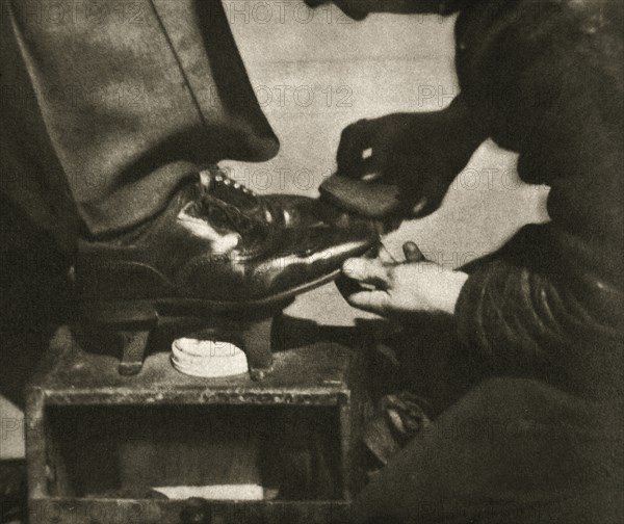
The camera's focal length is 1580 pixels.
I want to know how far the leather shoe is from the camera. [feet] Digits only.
5.0
